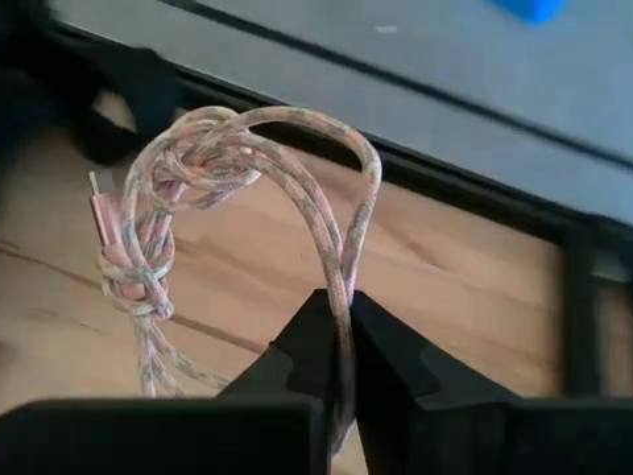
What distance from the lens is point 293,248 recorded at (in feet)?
0.879

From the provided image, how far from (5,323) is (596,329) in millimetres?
335

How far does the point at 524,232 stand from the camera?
0.311m

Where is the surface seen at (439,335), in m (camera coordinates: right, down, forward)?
(0.074, 0.059, 0.259)

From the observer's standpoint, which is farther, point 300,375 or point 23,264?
point 23,264

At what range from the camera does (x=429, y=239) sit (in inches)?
11.48

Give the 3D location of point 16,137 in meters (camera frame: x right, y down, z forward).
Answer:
(-0.190, -0.063, 0.261)

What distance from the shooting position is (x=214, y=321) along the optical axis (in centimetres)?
23.4

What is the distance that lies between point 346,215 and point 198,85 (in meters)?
0.143

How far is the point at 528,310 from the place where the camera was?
28.1 centimetres

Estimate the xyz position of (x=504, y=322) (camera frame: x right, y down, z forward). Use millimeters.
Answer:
(118, 54, 273)

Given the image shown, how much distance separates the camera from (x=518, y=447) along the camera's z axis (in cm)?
3.6

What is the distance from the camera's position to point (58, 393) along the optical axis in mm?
199

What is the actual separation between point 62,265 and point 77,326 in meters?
0.037

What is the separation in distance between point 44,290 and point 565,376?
0.988ft

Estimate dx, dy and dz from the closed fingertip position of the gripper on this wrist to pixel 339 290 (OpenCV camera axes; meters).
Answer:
(-0.001, -0.007, -0.018)

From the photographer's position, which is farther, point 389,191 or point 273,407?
point 389,191

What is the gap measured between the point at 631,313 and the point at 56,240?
14.14 inches

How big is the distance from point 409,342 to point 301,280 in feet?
0.605

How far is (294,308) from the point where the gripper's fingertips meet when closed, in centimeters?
14.2

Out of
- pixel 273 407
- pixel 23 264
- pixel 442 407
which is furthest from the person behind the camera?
pixel 23 264

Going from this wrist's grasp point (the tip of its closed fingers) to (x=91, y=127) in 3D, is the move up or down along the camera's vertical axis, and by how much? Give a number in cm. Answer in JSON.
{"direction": "up", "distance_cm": 9.1}

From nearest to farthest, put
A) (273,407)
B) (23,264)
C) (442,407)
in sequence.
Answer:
1. (273,407)
2. (442,407)
3. (23,264)

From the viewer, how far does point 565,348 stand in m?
0.267

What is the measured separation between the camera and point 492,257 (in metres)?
0.295

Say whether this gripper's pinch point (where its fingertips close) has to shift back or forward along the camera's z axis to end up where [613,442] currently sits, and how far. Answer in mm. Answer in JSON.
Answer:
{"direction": "back", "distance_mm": 74}
